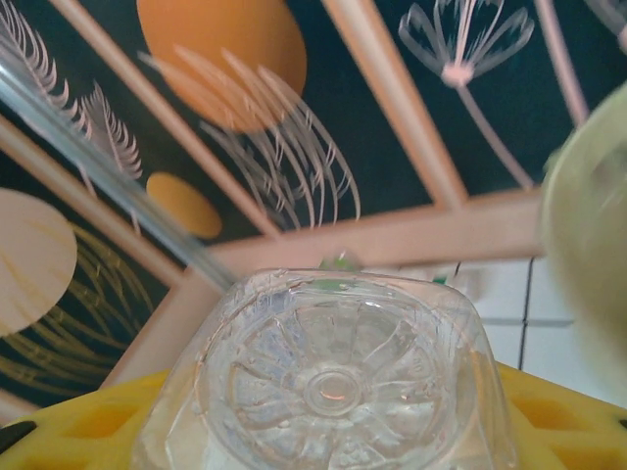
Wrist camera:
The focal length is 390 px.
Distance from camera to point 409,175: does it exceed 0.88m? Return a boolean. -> false
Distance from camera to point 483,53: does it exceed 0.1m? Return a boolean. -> true
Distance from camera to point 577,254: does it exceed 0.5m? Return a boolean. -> false
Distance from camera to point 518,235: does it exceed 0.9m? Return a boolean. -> false
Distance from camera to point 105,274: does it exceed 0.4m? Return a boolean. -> true
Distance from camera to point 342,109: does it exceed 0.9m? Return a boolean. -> false
